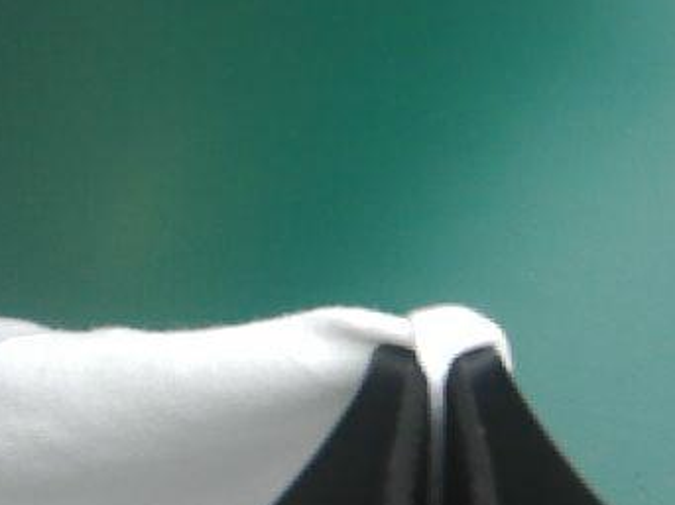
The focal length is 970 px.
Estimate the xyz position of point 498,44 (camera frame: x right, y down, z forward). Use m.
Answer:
(0.117, -0.152, 0.692)

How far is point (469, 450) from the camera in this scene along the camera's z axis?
0.307 feet

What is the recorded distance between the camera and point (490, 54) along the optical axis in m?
0.688

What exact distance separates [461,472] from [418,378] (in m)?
0.018

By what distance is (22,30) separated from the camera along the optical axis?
0.753 metres

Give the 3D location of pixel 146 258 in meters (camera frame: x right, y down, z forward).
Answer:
(-0.117, 0.003, 0.616)

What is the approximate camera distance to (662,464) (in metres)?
0.500

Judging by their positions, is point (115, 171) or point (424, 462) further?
point (115, 171)

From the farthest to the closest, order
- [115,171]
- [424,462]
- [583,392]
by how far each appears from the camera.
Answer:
1. [115,171]
2. [583,392]
3. [424,462]

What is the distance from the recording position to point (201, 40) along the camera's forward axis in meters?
0.727

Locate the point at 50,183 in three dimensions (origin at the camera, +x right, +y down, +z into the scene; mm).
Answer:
(-188, -46, 660)

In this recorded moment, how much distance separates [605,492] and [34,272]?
0.359m

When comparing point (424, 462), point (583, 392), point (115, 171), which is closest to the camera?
point (424, 462)

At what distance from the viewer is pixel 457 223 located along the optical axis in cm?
60.3

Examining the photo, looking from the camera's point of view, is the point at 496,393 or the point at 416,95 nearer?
the point at 496,393

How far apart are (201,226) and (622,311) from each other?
26.4cm

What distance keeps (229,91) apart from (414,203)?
0.555 ft

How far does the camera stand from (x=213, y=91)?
2.279 ft

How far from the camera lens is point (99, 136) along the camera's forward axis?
68.0 cm

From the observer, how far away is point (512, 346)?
54.9cm

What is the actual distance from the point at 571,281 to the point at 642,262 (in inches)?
1.78

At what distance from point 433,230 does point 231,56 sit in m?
0.221

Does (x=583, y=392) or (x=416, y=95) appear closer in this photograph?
(x=583, y=392)
